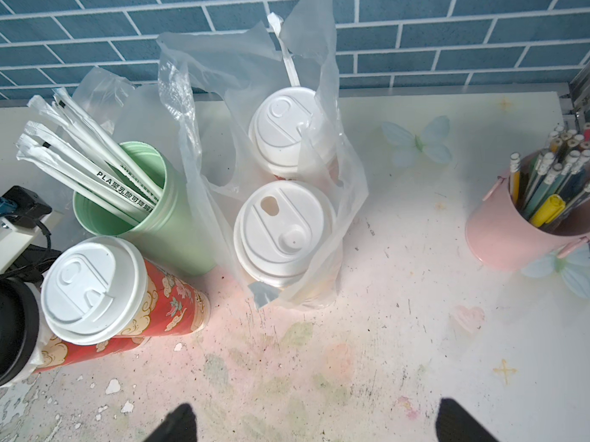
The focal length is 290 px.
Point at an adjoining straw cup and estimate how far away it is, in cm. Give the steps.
Pixel: (286, 217)
Opposite edges: (250, 275), (309, 184)
Apparent span = √((309 − 250)² + (275 − 184)²) = 108 px
True span ≈ 8.6 cm
Depth = focal length × true span ÷ apparent span = 290 × 8.6 ÷ 108 = 23.1 cm
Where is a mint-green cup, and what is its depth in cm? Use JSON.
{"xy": [166, 238], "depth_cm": 32.4}
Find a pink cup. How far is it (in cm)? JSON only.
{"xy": [506, 242], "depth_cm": 32.8}
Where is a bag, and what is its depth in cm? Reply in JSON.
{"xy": [215, 52], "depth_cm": 20.5}
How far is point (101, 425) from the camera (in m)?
0.386
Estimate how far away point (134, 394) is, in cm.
39.2
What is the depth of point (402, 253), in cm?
40.9
